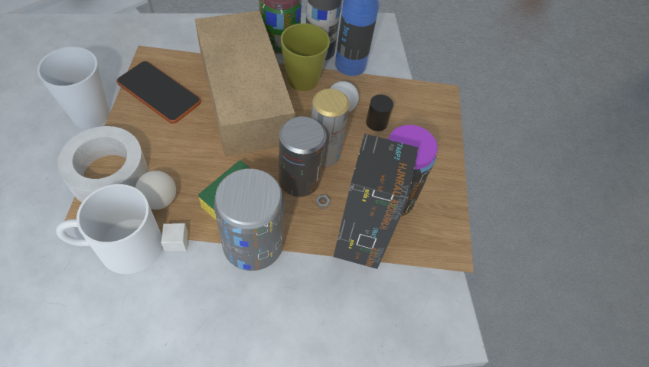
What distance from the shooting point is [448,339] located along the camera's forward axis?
26.62 inches

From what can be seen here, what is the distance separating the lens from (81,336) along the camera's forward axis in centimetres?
63.9

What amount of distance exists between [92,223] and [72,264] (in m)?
0.074

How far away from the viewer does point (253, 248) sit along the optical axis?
2.088 ft

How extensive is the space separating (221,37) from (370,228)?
434 millimetres

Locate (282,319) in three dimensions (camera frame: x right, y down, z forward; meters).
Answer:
(-0.057, 0.184, 0.673)

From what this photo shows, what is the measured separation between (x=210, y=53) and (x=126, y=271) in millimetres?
368

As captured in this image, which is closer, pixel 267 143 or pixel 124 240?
pixel 124 240

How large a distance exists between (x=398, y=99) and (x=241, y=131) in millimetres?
305

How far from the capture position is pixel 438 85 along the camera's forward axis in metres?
0.929

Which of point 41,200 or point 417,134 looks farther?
point 41,200

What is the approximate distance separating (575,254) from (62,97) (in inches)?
61.06

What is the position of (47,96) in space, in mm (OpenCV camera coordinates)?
(-468, -147, 842)

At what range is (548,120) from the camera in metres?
1.943

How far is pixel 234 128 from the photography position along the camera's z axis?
0.749 metres

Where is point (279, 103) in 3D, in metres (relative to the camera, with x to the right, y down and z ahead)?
(-0.069, -0.123, 0.768)

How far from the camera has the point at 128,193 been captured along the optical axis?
0.665m

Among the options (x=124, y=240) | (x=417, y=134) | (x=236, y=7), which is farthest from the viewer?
(x=236, y=7)

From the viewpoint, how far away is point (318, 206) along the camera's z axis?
763 mm

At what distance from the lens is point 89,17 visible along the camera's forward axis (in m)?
0.952

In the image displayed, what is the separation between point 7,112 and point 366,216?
629 mm

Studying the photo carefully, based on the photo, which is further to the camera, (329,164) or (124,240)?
(329,164)

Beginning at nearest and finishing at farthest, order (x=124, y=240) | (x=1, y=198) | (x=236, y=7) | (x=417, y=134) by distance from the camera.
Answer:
(x=124, y=240) → (x=417, y=134) → (x=1, y=198) → (x=236, y=7)
